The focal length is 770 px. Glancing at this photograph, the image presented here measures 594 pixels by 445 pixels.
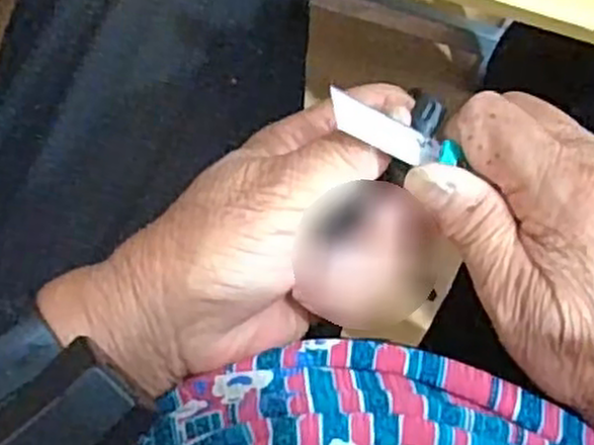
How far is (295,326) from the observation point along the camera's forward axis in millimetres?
292

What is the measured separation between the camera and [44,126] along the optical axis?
30.4cm

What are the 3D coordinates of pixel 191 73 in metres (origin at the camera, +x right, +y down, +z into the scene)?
(-0.043, -0.061, 0.318)

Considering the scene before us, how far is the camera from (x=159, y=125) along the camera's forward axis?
0.308 meters

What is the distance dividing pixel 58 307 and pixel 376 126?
0.397 ft

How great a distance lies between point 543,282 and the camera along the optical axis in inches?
9.70

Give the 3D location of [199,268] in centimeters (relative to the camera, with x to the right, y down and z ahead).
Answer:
(-3.1, 1.5, 24.9)

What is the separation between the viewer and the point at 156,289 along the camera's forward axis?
0.253 m

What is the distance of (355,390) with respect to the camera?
25.4cm

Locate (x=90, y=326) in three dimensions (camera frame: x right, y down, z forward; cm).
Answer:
(-6.6, 3.3, 25.1)

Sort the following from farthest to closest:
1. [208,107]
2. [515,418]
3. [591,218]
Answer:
1. [208,107]
2. [515,418]
3. [591,218]

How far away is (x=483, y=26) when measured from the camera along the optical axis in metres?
0.320

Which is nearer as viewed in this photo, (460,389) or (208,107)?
(460,389)

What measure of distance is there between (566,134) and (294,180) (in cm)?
9.4

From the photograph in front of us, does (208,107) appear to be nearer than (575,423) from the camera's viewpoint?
No

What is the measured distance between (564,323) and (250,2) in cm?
18.9

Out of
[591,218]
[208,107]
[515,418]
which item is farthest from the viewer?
[208,107]

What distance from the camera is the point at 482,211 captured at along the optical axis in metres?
0.255

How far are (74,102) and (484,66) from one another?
0.169 meters

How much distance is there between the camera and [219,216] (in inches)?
9.89

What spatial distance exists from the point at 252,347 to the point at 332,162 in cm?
7.4

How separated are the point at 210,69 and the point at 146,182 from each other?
0.192 ft

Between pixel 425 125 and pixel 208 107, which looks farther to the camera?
pixel 208 107
